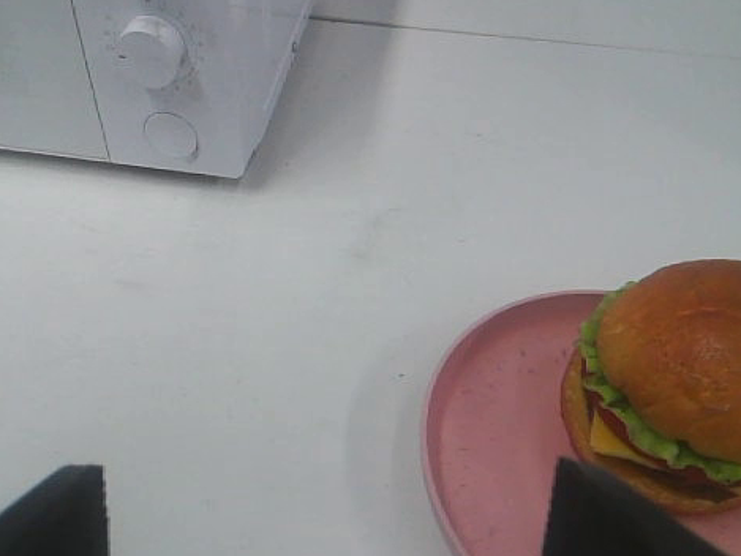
If we only count the gripper's forward direction, how far is the burger at pixel <705, 378> from the fingertips? Tell me briefly.
=> Close to 0.192 m.
Along the approach axis only, how far from the fingertips to the pink plate at pixel <501, 441>? Tell me briefly.
=> Approx. 0.257 m.
Need to know: does aligning with the burger at pixel <705, 378> require a leftward move of the jaws? (Y/N)
=> N.
